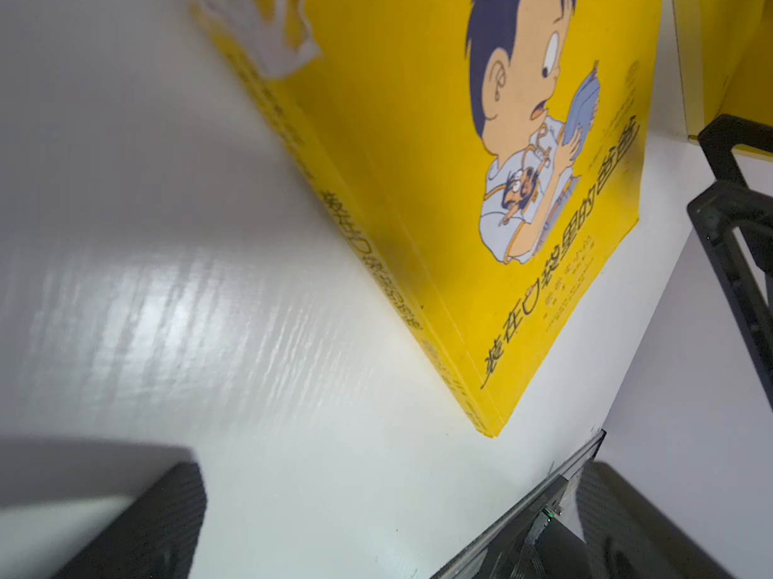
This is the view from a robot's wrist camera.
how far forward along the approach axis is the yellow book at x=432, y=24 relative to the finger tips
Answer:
Around 32 mm.
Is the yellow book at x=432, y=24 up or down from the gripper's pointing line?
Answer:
Up.
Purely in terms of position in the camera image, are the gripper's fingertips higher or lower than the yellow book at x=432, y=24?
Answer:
Lower.
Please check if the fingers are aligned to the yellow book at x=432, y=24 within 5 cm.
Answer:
No.
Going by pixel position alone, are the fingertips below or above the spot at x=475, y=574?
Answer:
Above.
